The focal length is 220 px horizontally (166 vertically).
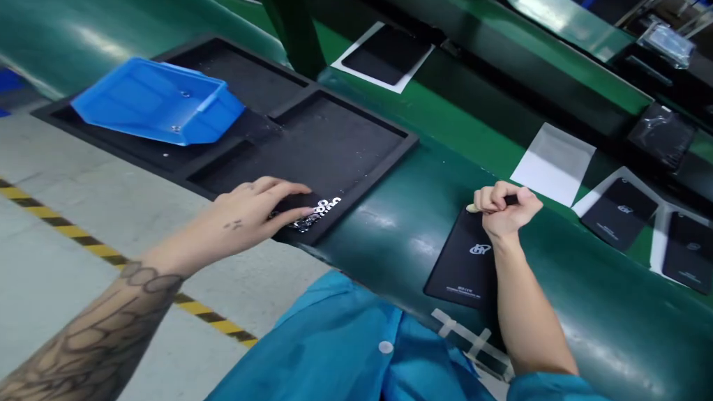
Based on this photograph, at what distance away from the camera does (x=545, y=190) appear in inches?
14.03

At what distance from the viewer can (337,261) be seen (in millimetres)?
377

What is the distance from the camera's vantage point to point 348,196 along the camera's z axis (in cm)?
36.7

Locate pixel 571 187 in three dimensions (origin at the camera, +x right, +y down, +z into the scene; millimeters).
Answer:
(453, -36, 352)

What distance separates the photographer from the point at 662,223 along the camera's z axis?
30.4 centimetres

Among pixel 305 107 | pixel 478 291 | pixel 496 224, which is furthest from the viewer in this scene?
pixel 305 107

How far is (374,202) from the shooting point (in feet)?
1.279

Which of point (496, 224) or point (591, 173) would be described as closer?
point (496, 224)

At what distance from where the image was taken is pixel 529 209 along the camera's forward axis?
0.205m

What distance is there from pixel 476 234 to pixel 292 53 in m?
0.506

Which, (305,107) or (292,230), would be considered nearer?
(292,230)

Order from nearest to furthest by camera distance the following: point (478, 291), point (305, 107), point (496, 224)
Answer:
point (496, 224) < point (478, 291) < point (305, 107)

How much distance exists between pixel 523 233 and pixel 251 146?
51.3cm

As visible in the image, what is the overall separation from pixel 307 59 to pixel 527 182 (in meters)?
0.501

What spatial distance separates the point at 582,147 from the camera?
0.368 m

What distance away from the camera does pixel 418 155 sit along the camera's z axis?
15.50 inches

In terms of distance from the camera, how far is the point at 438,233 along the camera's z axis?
0.360 meters

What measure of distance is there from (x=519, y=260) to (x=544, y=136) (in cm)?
39.0

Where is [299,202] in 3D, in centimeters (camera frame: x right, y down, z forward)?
(-8.4, 0.2, 39.9)

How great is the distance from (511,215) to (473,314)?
23.9cm

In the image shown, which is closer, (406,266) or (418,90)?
(406,266)

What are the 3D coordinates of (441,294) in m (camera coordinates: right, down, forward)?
(0.131, 0.201, 0.334)

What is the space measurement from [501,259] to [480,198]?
0.122 m
